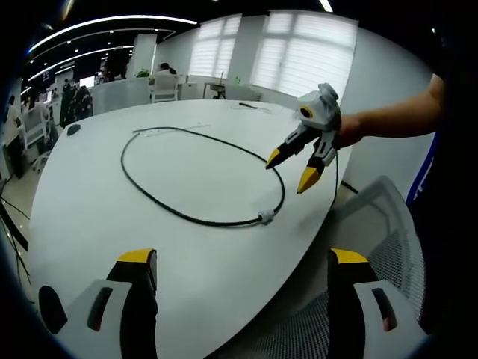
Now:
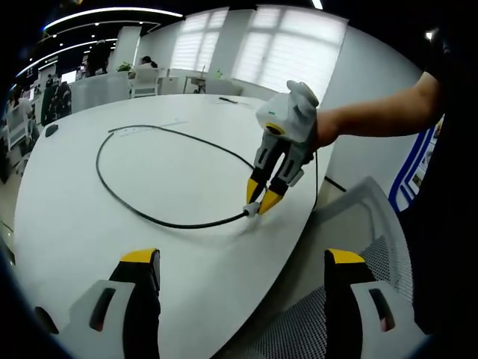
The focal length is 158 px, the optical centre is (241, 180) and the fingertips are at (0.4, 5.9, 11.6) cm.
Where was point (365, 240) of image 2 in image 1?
[380, 235]
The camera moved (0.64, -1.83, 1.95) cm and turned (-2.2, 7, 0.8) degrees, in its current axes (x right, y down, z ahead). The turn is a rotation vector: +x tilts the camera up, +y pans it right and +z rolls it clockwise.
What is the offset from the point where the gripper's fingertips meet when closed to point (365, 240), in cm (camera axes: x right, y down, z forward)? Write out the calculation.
Match in image 1: (380, 235)
Lens distortion: significant, but it mostly cancels in the depth
With the camera's turn undone = (380, 235) rotated by (2.2, -7, -0.8) degrees = (348, 222)
Parallax in y = 222 - 240 = -18 px
Pixels from centre = 222 - 180 = 42 px
Depth = (focal length * move down - pixels from centre * move ahead) / parallax = (158 * (-1.83) - 42 * 1.95) / (-18) = (-289.14 - 81.9) / (-18) = -371.04 / (-18) = 20.6 cm
Right of the camera ≈ 22.5 cm
Down from the camera ≈ 10.8 cm
From the fingertips = (right, down, depth) - fingertips = (22.5, 10.8, 20.6) - (0.4, 5.9, 11.6) = (22.1, 4.9, 9.0) cm
Between the fingers? no
